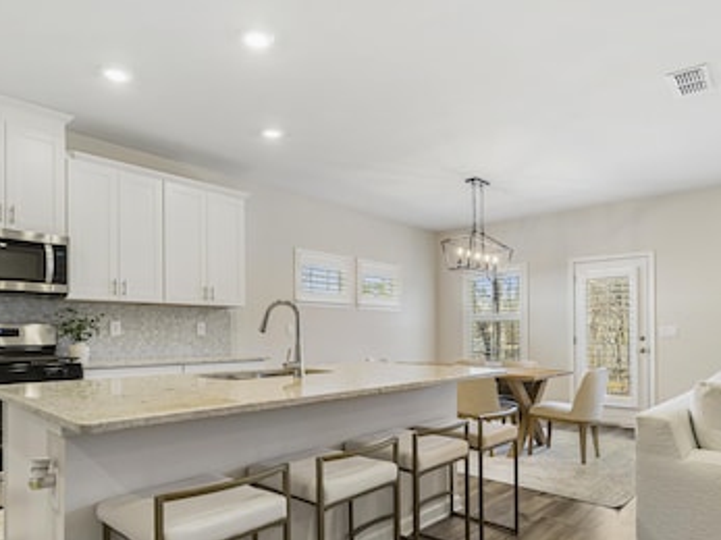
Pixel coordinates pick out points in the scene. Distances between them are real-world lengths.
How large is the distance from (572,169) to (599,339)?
7.65 feet

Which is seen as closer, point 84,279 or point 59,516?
point 59,516

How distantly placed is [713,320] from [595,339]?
46.0 inches

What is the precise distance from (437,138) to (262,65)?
5.44 feet

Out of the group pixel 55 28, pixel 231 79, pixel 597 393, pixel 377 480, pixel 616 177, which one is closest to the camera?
pixel 377 480

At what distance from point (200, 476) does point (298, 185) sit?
4007 millimetres

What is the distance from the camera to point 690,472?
7.79 ft

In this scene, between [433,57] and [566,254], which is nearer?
[433,57]

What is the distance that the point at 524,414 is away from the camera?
4.54m

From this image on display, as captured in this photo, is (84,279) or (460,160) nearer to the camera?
(84,279)

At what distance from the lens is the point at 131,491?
1.59 metres

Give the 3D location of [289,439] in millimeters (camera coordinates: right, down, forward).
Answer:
(-320, 759, 2143)

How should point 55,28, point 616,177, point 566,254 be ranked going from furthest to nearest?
point 566,254 → point 616,177 → point 55,28

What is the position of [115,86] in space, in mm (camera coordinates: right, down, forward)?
(-1566, -1138, 3224)

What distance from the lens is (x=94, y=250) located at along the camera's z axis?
3.68 metres

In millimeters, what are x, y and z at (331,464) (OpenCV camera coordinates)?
(-123, 784, 1933)

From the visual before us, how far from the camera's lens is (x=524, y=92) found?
3470 millimetres

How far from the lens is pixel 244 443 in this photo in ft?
6.42

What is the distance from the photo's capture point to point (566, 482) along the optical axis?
3.75 m

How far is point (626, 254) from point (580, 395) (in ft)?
7.95

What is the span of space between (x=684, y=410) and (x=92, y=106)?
406 centimetres

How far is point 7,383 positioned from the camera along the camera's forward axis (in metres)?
2.92

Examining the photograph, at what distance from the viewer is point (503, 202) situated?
6207 millimetres
